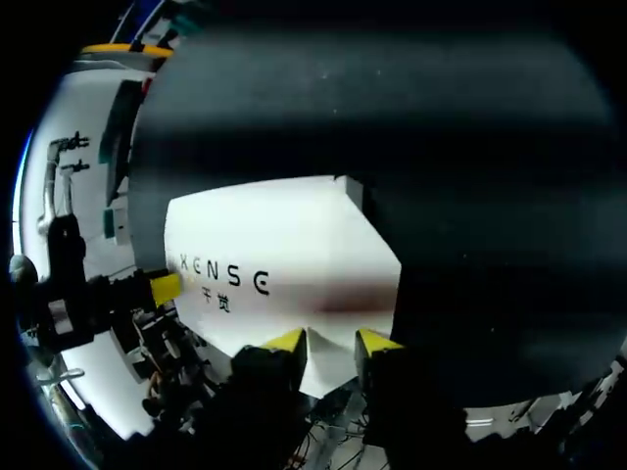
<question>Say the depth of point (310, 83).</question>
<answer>Point (310, 83) has a depth from the camera of 0.128 m.</answer>
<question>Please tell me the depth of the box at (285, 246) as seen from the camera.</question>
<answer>The z-distance from the camera to the box at (285, 246) is 0.116 m.</answer>
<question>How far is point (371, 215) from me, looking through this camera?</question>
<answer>The depth of point (371, 215) is 0.133 m.</answer>
